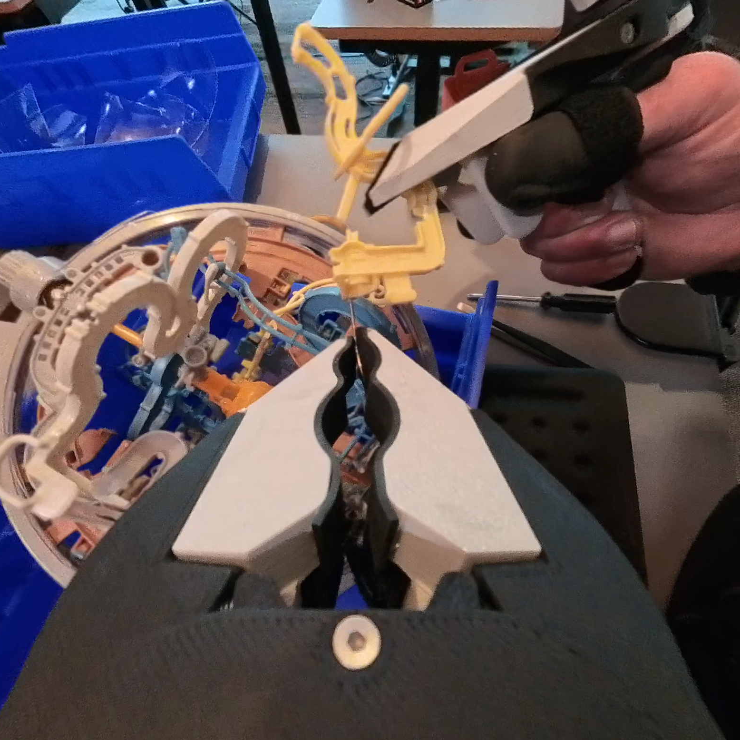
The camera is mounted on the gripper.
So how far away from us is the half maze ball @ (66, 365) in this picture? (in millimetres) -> 120 mm
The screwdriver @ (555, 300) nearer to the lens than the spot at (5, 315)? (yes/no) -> Yes
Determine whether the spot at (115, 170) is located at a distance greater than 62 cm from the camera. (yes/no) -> No
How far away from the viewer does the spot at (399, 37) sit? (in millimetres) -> 1204 mm
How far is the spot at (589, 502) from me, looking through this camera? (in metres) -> 0.219 m
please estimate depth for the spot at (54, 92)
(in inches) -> 17.1 in
